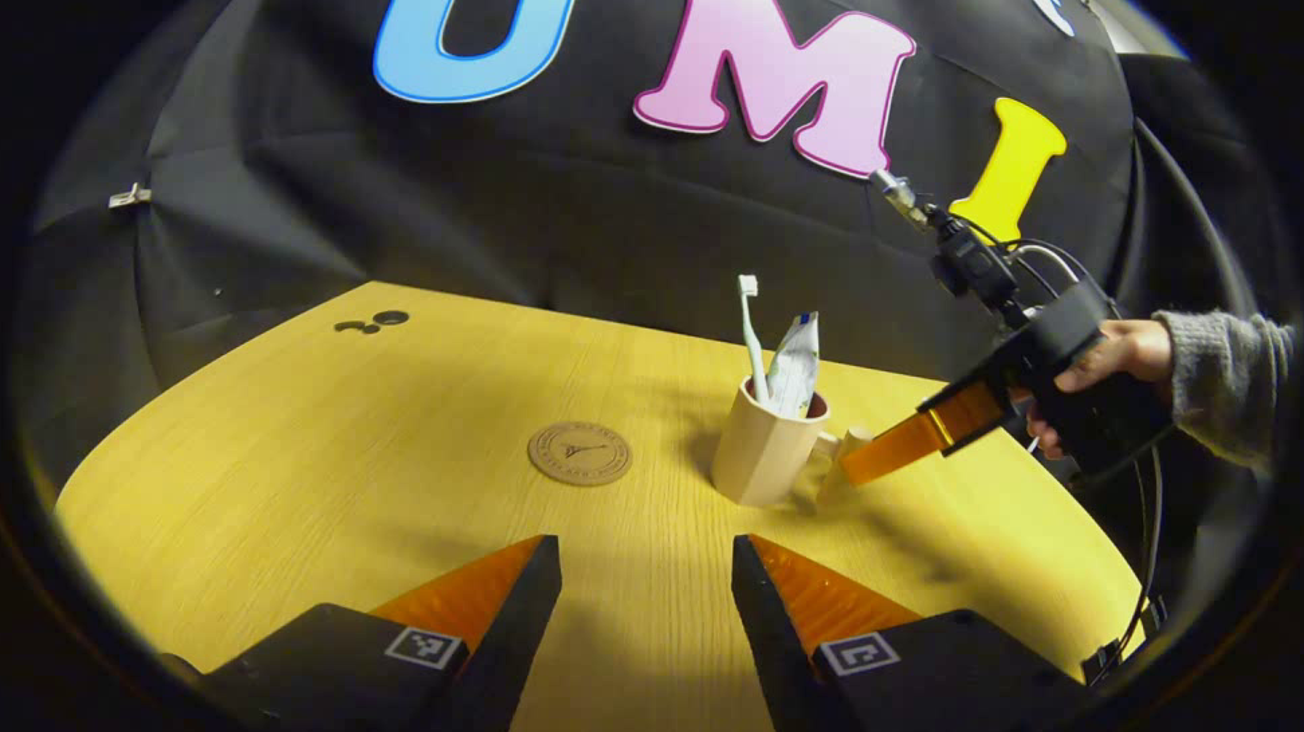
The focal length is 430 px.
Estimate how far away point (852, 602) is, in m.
0.09
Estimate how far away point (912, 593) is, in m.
0.23
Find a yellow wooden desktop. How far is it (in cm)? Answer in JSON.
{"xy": [334, 491], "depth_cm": 23.3}
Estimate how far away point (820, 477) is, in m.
0.37
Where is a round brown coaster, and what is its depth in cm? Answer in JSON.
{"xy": [580, 452], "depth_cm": 35.4}
